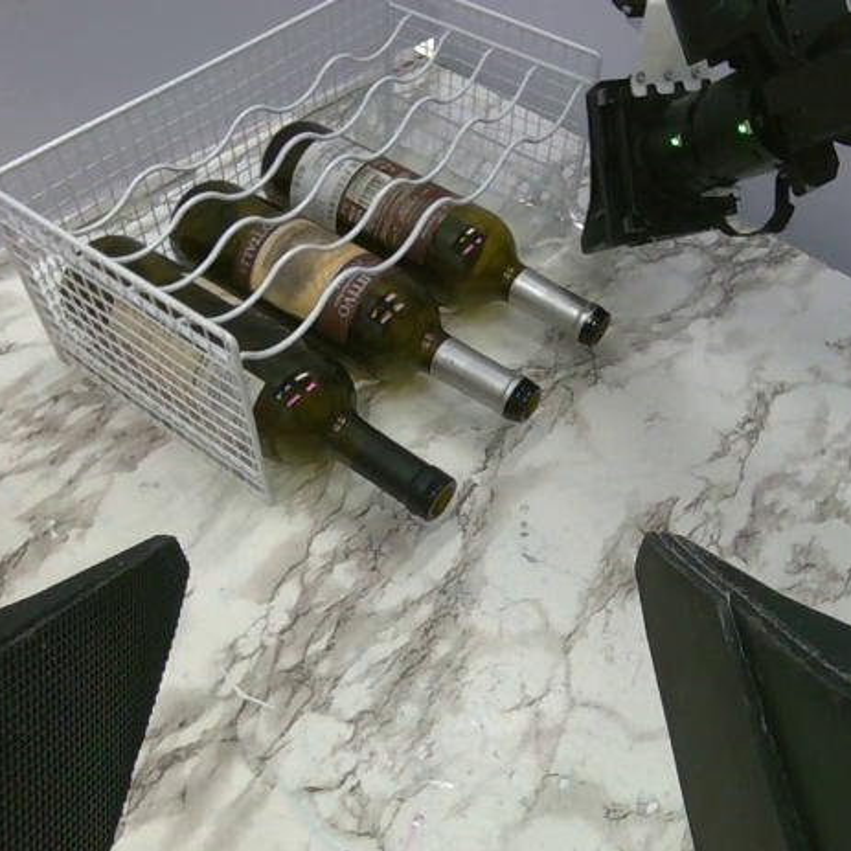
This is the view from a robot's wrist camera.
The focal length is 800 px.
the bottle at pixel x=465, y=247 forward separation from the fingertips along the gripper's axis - 0.384 meters
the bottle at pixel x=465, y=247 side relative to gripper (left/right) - Right
